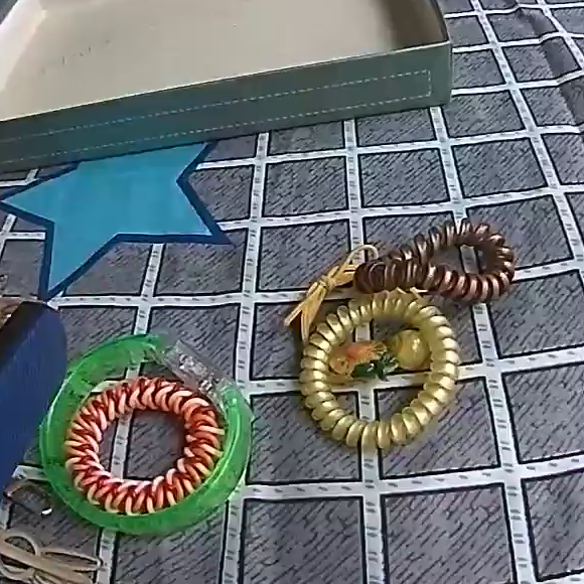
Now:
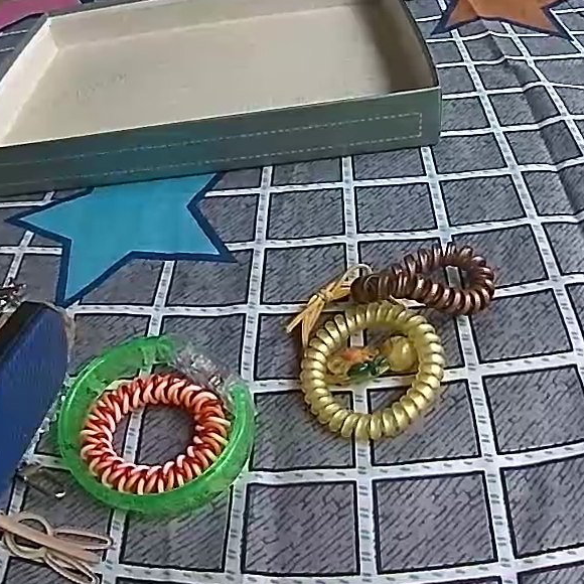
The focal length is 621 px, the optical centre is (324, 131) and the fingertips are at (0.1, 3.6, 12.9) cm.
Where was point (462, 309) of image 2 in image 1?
[478, 296]
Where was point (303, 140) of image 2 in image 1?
[302, 104]
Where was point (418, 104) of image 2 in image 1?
[426, 60]
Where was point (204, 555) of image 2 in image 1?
[200, 578]
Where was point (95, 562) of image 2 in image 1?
out of view
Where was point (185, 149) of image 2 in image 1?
[175, 118]
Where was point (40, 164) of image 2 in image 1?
[23, 141]
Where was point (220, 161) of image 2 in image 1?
[212, 130]
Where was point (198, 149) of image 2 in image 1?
[189, 117]
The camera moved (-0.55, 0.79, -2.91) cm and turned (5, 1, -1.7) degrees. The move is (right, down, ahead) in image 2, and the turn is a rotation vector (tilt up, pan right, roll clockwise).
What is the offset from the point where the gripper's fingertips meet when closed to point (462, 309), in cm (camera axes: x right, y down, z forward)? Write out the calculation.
Same point in image 1: (478, 296)
Lens distortion: small
Corrected for the turn = (478, 296) rotated by (-5, -1, 1.7) degrees = (465, 359)
Shift in y = 359 − 309 = 50 px
Pixels from centre = 359 − 131 = 228 px
Depth = (focal length × move down − pixels from centre × move ahead) / shift = (621 × 0.79 − 228 × (-2.91)) / 50 = (490.59 − (-663.48)) / 50 = 1154.07 / 50 = 23.1 cm
Right of the camera ≈ 5.3 cm
Down from the camera ≈ 6.9 cm
From the fingertips = (right, down, depth) − fingertips = (5.3, 6.9, 23.1) − (0.1, 3.6, 12.9) = (5.2, 3.3, 10.2) cm
Between the fingers? no
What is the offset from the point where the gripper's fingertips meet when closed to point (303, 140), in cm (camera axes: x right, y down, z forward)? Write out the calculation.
Same point in image 1: (302, 104)
Lens distortion: small
Corrected for the turn = (302, 104) rotated by (-5, -1, 1.7) degrees = (291, 157)
Shift in y = 157 − 140 = 17 px
Pixels from centre = 157 − 131 = 26 px
Depth = (focal length × move down − pixels from centre × move ahead) / shift = (621 × 0.79 − 26 × (-2.91)) / 17 = (490.59 − (-75.66)) / 17 = 566.25 / 17 = 33.3 cm
Right of the camera = (x − centre x) × depth / focal length = (303 − 324) × 33.3 / 621 = -1.1 cm
Down from the camera = (y − centre y) × depth / focal length = (140 − 131) × 33.3 / 621 = 0.5 cm
From the fingertips = (right, down, depth) − fingertips = (-1.1, 0.5, 33.3) − (0.1, 3.6, 12.9) = (-1.2, -3.1, 20.4) cm
Between the fingers? no
